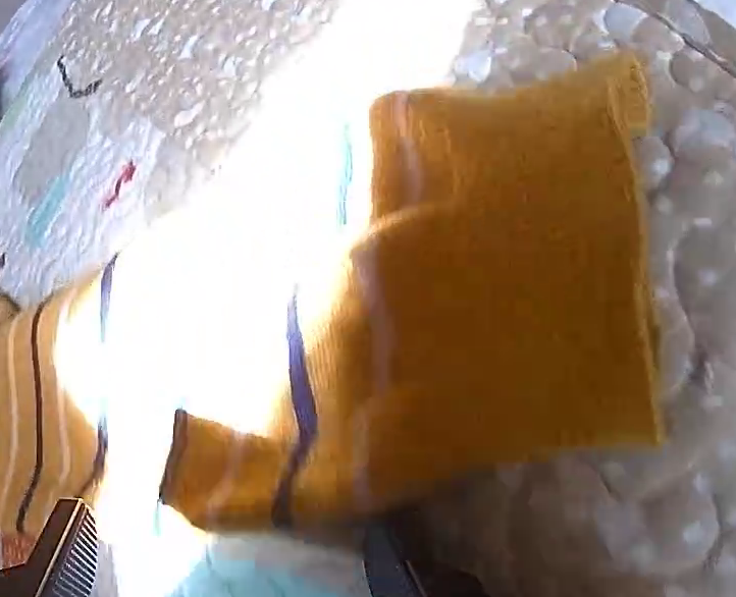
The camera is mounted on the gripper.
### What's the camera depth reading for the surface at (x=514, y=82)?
14.0 centimeters.

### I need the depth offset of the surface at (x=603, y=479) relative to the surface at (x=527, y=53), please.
-4.7 centimeters.

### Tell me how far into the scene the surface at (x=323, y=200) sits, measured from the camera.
16.7 centimeters.

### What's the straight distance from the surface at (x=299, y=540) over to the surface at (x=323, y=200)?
8.8 centimeters.

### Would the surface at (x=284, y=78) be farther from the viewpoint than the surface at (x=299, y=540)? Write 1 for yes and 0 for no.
1

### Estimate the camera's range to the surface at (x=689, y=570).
8.0 centimeters.

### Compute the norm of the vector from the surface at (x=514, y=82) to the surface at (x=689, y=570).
10.9 centimeters.

